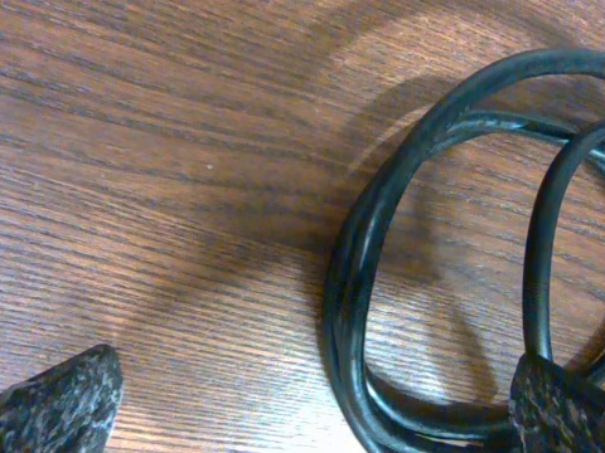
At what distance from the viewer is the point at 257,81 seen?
0.331 ft

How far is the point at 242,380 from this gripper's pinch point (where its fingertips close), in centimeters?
2.5

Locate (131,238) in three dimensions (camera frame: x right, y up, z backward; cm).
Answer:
(-4.0, -0.3, -9.9)

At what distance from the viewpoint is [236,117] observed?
0.101 metres

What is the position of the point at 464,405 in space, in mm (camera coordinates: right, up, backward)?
(50, -56, -123)

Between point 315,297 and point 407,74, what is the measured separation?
0.065 meters

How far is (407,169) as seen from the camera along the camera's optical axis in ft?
0.325

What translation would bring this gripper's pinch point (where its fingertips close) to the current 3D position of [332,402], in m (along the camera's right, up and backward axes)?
(0.004, -0.015, -0.019)

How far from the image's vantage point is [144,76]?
0.096m

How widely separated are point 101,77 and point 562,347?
0.154 m

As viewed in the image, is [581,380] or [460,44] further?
[460,44]

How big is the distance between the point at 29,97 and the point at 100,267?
0.040 m

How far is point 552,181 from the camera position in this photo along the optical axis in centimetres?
10.2

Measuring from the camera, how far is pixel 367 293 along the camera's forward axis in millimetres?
102

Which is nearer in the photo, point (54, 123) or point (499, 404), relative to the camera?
point (54, 123)

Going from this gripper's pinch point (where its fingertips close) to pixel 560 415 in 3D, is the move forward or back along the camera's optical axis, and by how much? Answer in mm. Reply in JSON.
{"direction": "back", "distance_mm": 18}

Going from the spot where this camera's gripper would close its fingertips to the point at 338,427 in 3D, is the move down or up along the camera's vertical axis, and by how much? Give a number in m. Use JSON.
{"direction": "down", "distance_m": 0.023}

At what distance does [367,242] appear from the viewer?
100mm

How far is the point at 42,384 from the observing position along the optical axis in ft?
0.243

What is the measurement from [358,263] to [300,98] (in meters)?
0.044

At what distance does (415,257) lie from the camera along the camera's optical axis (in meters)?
0.114

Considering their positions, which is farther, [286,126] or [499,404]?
[499,404]

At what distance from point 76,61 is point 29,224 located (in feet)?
0.125

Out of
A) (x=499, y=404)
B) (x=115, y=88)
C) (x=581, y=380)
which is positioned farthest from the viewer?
(x=499, y=404)

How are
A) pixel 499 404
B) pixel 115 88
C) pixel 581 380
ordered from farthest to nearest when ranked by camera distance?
pixel 499 404 → pixel 115 88 → pixel 581 380

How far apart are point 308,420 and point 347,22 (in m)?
0.107

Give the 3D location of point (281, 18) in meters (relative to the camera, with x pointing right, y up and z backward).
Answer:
(-0.005, 0.051, -0.101)
